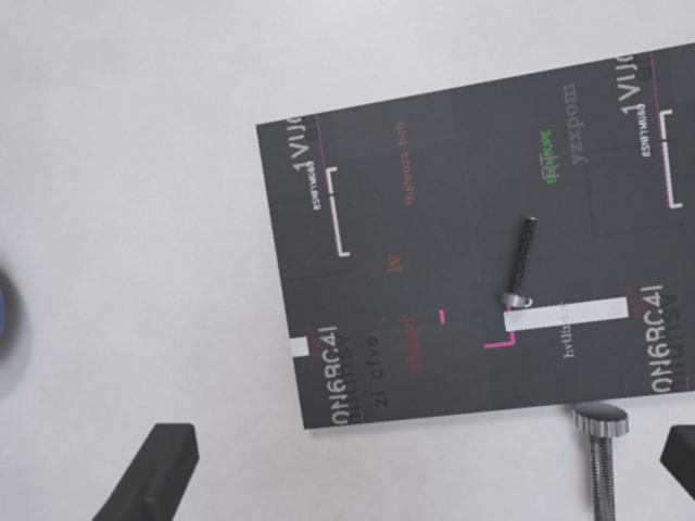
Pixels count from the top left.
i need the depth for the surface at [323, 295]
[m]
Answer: 0.212
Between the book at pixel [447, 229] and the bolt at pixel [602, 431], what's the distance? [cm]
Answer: 12.0
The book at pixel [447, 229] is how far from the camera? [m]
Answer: 0.203
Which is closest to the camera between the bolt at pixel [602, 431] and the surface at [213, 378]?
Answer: bolt at pixel [602, 431]
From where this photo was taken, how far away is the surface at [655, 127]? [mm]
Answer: 190
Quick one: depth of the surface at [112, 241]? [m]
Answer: 0.236
